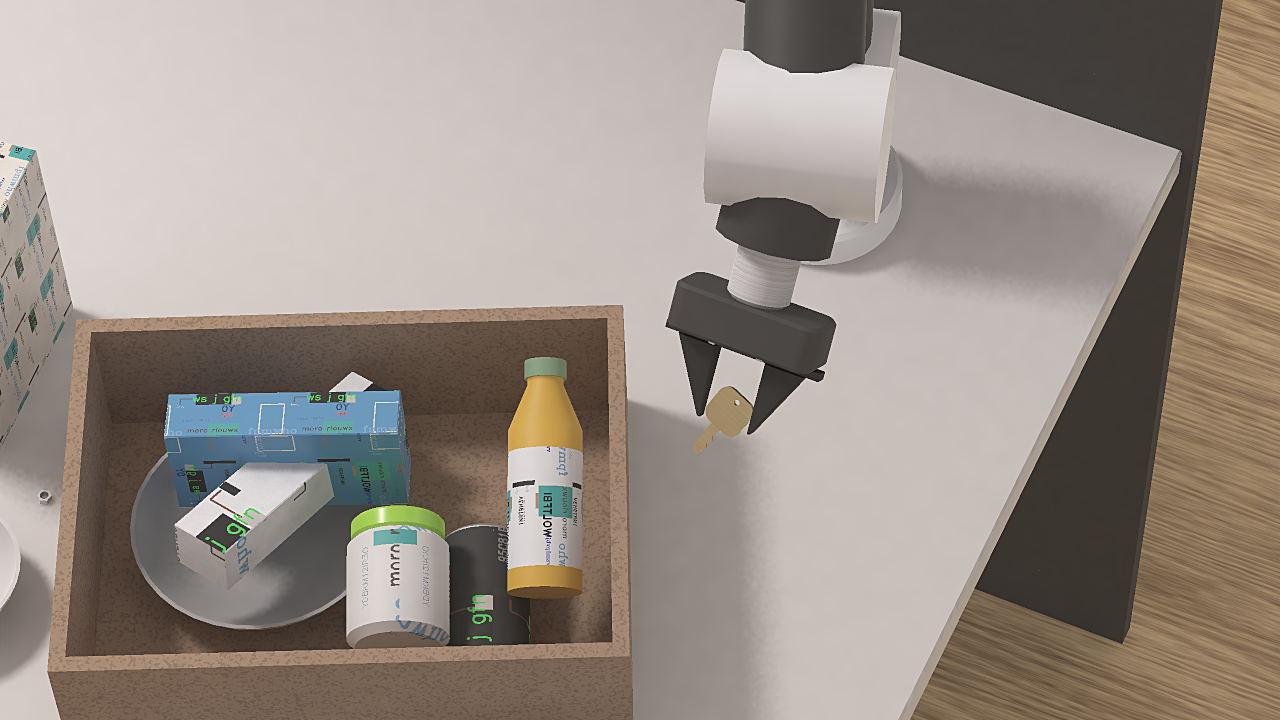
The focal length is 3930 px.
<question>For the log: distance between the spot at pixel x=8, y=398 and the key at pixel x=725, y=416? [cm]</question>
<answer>67</answer>
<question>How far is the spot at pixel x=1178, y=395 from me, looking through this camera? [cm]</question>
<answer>385</answer>
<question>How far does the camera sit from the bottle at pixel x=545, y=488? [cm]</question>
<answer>277</answer>
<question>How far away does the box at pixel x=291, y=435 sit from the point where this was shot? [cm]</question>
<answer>280</answer>
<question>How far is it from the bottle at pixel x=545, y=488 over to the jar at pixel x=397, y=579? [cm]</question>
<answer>12</answer>
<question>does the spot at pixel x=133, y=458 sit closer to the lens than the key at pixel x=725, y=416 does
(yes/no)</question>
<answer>no</answer>
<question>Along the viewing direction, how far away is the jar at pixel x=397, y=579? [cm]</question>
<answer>274</answer>
